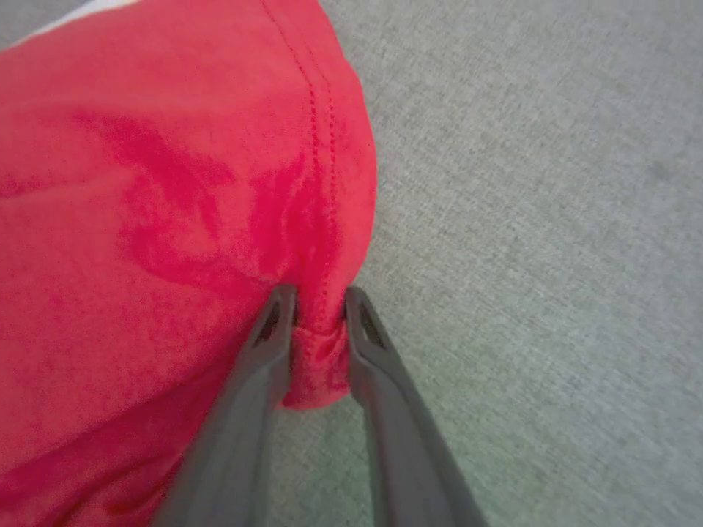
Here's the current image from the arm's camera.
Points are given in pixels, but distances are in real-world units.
The straight-line distance between the spot at (576, 132) and the spot at (441, 193) is 1.9 inches.
The spot at (576, 132) is at a depth of 4.7 inches.
The spot at (694, 80) lies at roughly 5.2 inches from the camera.
